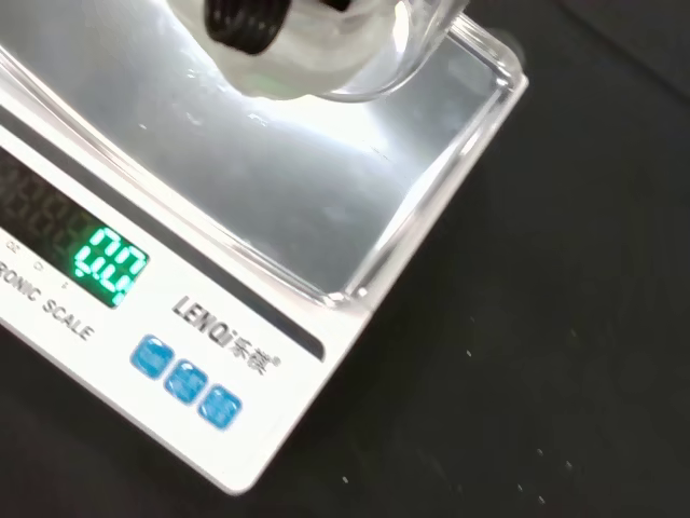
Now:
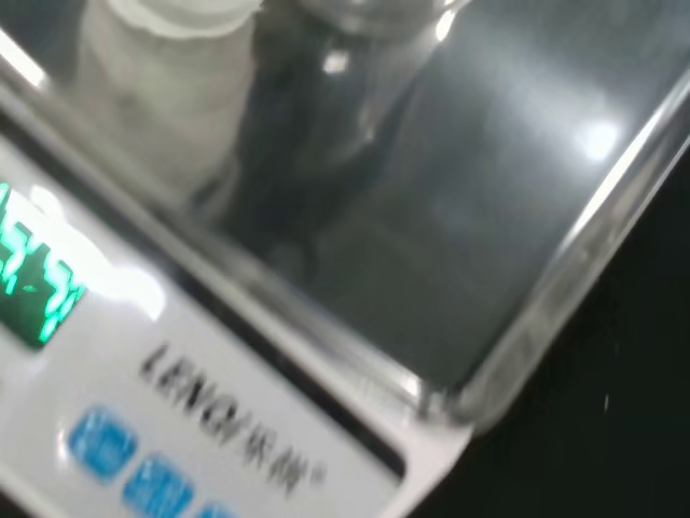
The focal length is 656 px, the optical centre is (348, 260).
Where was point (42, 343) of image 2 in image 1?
[115, 305]
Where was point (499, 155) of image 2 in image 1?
[356, 182]
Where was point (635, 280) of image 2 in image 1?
[478, 272]
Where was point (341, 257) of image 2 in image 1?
[276, 233]
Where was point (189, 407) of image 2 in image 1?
[201, 330]
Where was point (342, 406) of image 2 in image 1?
[285, 320]
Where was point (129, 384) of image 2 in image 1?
[167, 321]
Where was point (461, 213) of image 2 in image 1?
[338, 210]
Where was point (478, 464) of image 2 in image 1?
[384, 389]
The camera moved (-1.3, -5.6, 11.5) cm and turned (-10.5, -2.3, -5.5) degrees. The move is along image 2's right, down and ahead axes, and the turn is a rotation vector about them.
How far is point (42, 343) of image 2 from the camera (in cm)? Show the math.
In image 1: (115, 305)
Lens distortion: small
With the camera's turn undone = (115, 305) rotated by (10.5, 2.3, 5.5) degrees = (145, 164)
Parallax in y = 164 − 343 = -179 px
Pixels from centre = 164 − 260 = -96 px
Depth = (focal length × move down − pixels from centre × move ahead) / parallax = (656 × (-5.6) − (-96) × 11.5) / (-179) = (-3673.6 − (-1104)) / (-179) = -2569.6 / (-179) = 14.4 cm
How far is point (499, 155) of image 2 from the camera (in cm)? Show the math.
In image 1: (356, 182)
Lens distortion: small
With the camera's turn undone = (356, 182) rotated by (10.5, 2.3, 5.5) degrees = (397, 58)
Parallax in x = 397 − 499 = -102 px
Pixels from centre = 397 − 348 = 49 px
Depth = (focal length × move right − pixels from centre × move ahead) / parallax = (656 × (-1.3) − 49 × 11.5) / (-102) = (-852.8 − 563.5) / (-102) = -1416.3 / (-102) = 13.9 cm
